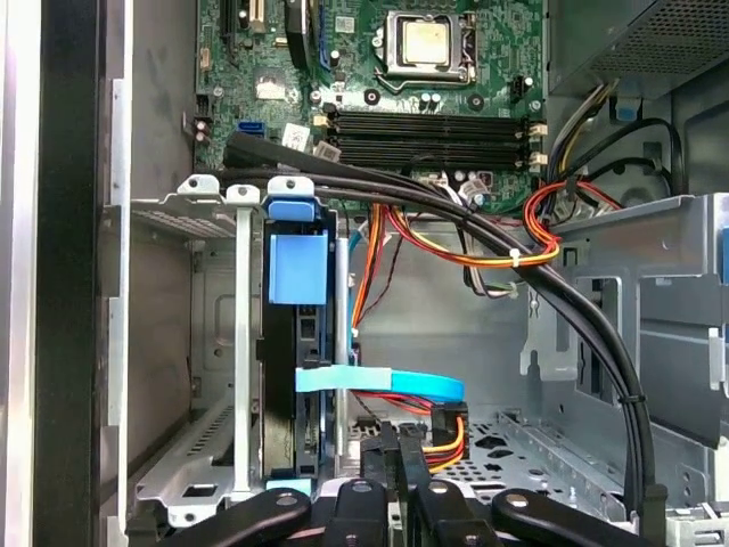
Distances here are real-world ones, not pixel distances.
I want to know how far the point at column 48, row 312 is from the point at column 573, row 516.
16.3 cm.

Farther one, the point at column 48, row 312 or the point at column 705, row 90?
The point at column 705, row 90.

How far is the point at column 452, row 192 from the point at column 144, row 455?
22.3 cm.

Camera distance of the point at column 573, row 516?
9.8 cm.

